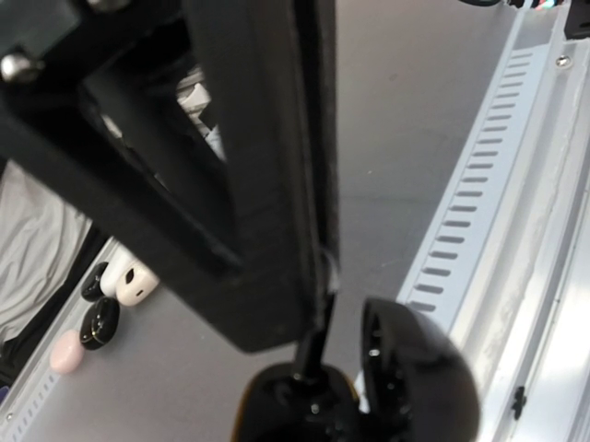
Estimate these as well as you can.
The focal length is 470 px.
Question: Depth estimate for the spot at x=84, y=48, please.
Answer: About 2.7 inches.

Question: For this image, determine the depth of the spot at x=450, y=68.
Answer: About 14.1 inches.

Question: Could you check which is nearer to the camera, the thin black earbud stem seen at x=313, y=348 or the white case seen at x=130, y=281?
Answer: The thin black earbud stem.

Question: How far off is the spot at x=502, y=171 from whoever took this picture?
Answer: About 10.3 inches.

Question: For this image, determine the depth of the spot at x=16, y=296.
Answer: About 26.9 inches.

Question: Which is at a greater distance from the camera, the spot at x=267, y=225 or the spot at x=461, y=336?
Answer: The spot at x=461, y=336.

